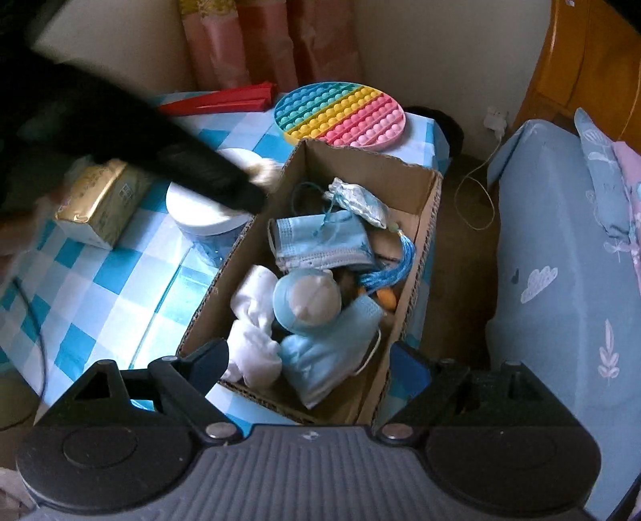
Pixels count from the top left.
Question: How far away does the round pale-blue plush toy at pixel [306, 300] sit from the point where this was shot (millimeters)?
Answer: 180 mm.

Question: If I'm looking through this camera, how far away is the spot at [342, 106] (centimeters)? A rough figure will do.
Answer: 39 cm.

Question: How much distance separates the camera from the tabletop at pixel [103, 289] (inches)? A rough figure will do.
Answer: 11 in.

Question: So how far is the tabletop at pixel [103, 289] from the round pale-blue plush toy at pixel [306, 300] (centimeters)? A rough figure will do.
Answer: 25 cm.

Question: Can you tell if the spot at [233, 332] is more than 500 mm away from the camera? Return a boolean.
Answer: False

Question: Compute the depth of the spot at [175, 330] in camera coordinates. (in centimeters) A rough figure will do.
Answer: 25 cm.

